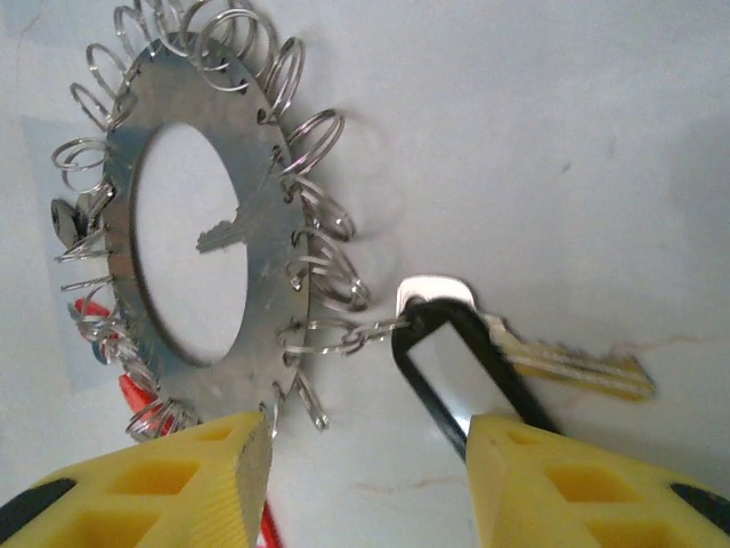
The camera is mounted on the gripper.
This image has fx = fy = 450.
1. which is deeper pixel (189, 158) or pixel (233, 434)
pixel (189, 158)
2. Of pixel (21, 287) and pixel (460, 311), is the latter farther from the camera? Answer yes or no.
No.
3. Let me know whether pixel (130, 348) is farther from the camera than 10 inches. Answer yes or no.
No.
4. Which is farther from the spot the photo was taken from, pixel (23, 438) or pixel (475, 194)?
pixel (23, 438)
